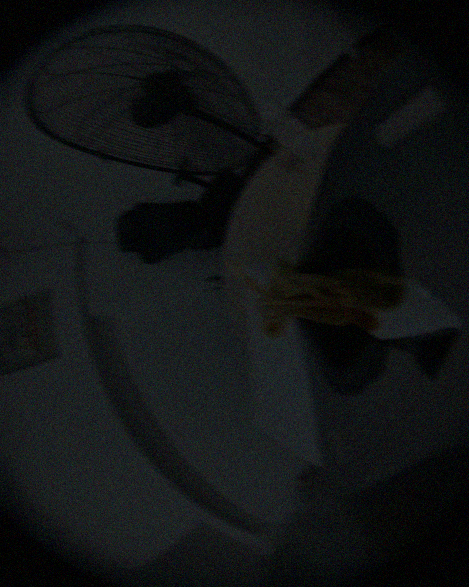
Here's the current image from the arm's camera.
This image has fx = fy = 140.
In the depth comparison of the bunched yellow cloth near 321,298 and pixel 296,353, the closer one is the bunched yellow cloth near 321,298.
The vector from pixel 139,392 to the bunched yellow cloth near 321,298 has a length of 110.4 centimeters.
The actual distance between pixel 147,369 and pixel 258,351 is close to 92.4 centimeters.
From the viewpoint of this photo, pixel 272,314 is 10.1 centimeters away.
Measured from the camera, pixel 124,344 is 77.5 centimeters away.
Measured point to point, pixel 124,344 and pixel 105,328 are 16.9 centimeters apart.
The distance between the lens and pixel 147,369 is 78.9 centimeters.
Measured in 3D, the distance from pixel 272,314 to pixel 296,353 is 9.3 centimeters.
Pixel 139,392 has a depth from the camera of 69.7 centimeters.
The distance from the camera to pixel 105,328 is 74.2 centimeters.
